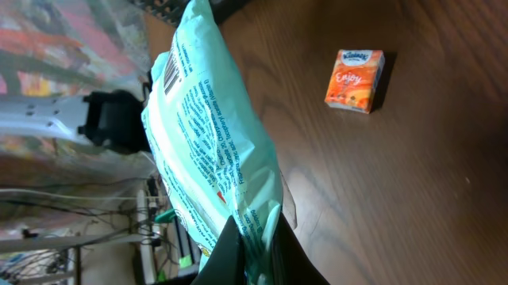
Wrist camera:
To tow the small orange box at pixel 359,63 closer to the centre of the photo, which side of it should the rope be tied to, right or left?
left
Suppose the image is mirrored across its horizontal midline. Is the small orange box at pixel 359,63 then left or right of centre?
right
